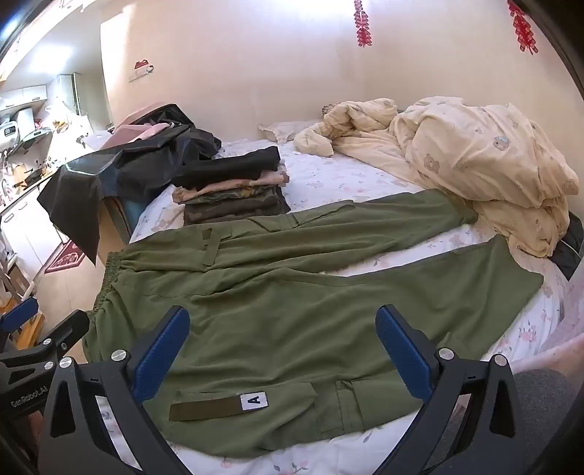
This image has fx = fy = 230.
camera distance difference the spot at pixel (x=319, y=82) vs the pants near (x=292, y=292) (inches): 42
3D distance between the spot at pixel (x=311, y=234) and the pants near (x=292, y=292) (inches): 6
estimated depth of the spot at pixel (x=143, y=215) (inches): 25
depth reading for the spot at pixel (x=311, y=234) (inches): 19
3D dist the spot at pixel (x=319, y=82) to the spot at pixel (x=345, y=320) (inches): 71
lens-to-spot at pixel (x=212, y=109) distance (inches): 56
true distance the spot at pixel (x=249, y=53) to the spot at pixel (x=212, y=109) (inches): 21
